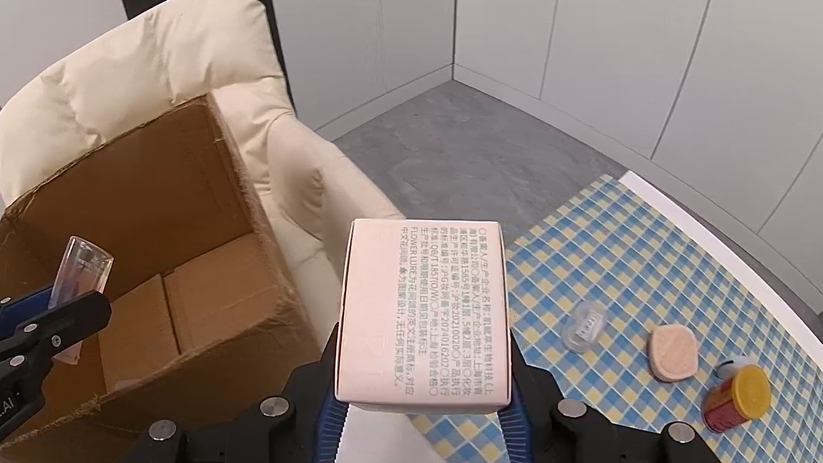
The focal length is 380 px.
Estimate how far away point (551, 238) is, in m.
0.429
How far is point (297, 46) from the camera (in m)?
0.969
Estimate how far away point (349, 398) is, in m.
0.084
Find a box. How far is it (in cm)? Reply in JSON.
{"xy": [424, 331], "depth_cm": 9.1}
